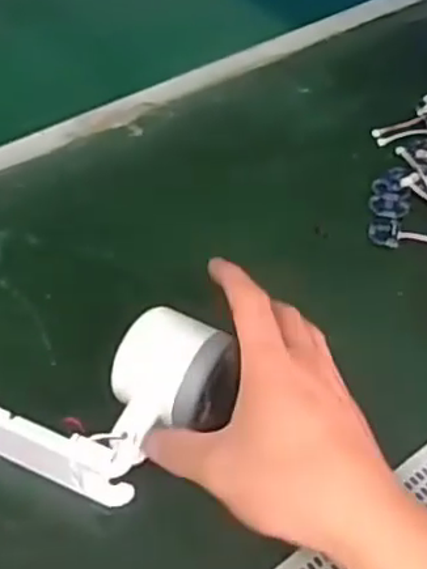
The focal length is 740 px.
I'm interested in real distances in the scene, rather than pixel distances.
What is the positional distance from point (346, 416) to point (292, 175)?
0.914 ft

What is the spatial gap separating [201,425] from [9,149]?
298 mm

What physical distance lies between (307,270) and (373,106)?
21.6 cm

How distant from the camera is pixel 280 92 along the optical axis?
0.646 meters

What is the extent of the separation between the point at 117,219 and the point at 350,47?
0.316 metres

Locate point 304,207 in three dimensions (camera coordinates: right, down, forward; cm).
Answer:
(7.1, -6.0, 57.0)

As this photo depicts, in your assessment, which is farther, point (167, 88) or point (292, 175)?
point (167, 88)

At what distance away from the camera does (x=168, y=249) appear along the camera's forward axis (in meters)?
0.546

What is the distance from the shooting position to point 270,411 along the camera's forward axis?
0.352 m

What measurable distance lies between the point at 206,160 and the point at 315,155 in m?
0.091

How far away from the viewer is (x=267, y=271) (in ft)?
1.749

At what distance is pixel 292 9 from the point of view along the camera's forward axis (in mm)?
1066

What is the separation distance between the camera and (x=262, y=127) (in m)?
0.619

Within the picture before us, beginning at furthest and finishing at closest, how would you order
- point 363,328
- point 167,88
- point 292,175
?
point 167,88, point 292,175, point 363,328

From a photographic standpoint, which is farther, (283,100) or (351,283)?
(283,100)

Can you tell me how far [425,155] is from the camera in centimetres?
60.5

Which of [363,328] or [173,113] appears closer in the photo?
[363,328]

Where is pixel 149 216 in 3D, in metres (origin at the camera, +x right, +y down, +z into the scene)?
(-0.048, -0.052, 0.565)

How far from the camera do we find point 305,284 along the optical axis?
1.721 feet

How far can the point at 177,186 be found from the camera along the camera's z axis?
0.584 m

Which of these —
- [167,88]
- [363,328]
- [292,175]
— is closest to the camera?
[363,328]

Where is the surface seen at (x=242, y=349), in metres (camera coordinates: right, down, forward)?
(0.015, 0.032, 0.374)

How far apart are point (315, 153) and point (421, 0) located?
295mm
